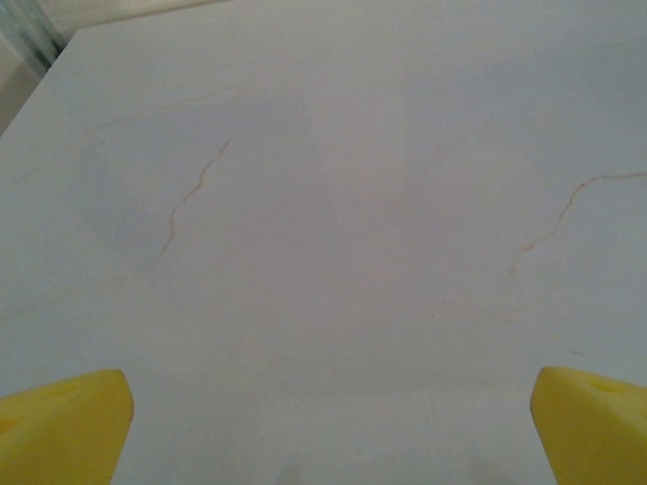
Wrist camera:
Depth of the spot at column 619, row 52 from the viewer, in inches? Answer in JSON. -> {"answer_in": 9.8}
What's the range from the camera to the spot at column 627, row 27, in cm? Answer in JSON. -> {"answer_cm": 26.2}
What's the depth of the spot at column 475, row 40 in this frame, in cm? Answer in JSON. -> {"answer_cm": 28.4}
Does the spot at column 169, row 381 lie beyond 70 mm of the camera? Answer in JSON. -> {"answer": true}
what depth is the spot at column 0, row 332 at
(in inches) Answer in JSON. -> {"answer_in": 8.3}
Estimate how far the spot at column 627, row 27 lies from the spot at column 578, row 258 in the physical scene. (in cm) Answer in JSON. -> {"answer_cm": 19.4}
